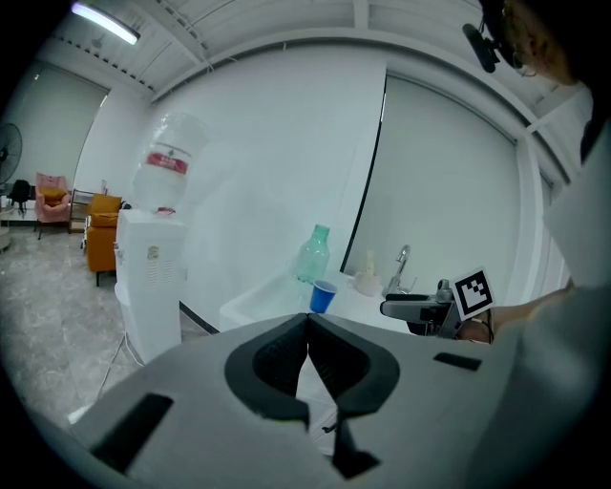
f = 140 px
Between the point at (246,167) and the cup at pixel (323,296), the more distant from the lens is the point at (246,167).
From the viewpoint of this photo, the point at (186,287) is 95.2 centimeters away.
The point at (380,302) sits 55.6 centimeters from the camera.
